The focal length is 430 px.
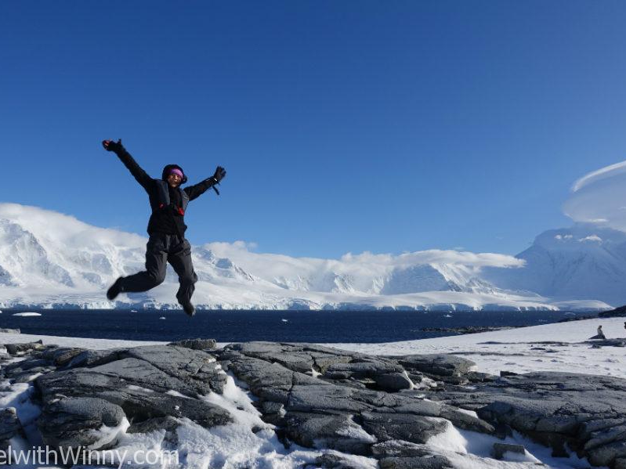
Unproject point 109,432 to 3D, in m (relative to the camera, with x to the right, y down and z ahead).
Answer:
(-3.44, 3.35, 7.12)

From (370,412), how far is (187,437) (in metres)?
3.51

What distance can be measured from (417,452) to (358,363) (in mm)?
4997

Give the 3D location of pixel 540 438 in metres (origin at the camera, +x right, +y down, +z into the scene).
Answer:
(4.41, 3.99, 8.50)

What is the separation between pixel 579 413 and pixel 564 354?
48.0 feet

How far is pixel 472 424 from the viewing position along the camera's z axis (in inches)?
333

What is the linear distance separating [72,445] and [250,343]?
666cm

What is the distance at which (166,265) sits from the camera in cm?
612

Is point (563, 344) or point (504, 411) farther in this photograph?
point (563, 344)

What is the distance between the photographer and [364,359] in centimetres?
1275

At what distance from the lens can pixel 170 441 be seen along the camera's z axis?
7.26 metres

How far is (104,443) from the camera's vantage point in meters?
7.01

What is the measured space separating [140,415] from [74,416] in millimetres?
1133

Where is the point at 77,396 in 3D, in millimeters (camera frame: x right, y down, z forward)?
(-4343, 2998, 7762)

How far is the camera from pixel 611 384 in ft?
38.4

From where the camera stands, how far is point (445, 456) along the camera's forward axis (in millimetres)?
7267

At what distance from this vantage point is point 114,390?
26.7 ft

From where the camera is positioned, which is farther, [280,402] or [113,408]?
[280,402]

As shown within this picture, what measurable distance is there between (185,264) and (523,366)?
1494 centimetres

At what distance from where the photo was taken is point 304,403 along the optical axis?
8.62 meters

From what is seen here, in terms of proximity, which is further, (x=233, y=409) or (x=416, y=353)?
(x=416, y=353)

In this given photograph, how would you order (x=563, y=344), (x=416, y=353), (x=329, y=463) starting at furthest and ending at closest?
1. (x=563, y=344)
2. (x=416, y=353)
3. (x=329, y=463)

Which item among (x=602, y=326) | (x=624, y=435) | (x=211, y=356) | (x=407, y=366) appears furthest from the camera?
(x=602, y=326)
